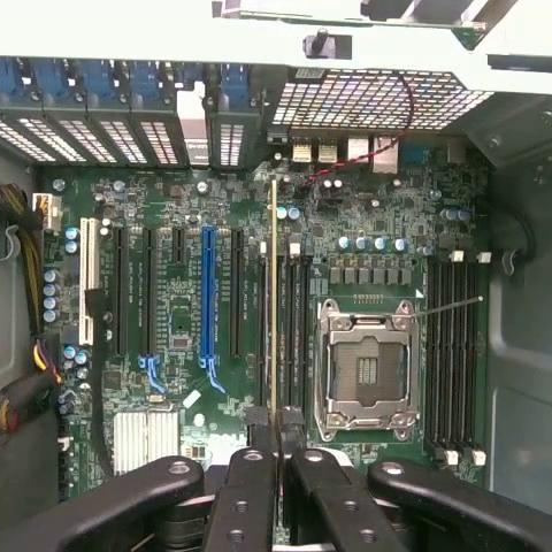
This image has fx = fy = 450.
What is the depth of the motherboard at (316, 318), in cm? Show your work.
Physical size ≈ 31.7 cm
Edges: (48, 328), (485, 312)
Size in the image = √((485 - 48)² + (328 - 312)²) = 437 px
Distance = focal length × physical size / size in the image = 450 × 31.7 / 437 = 32.6 cm
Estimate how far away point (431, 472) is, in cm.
10.1
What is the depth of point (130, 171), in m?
0.32
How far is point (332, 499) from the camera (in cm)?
8.9
